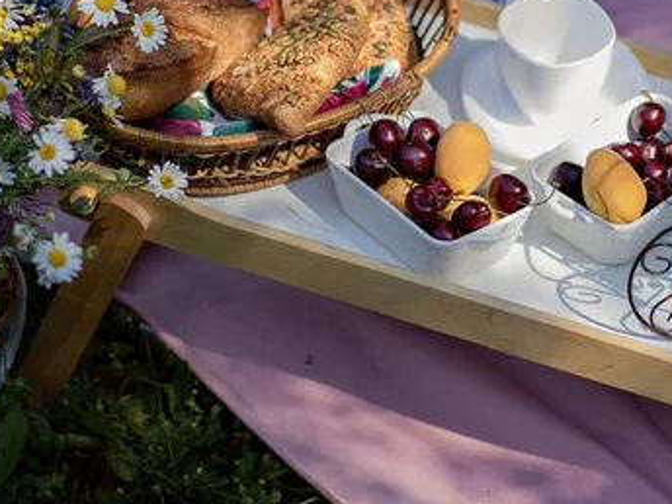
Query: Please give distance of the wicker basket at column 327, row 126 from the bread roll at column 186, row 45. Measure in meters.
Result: 0.1
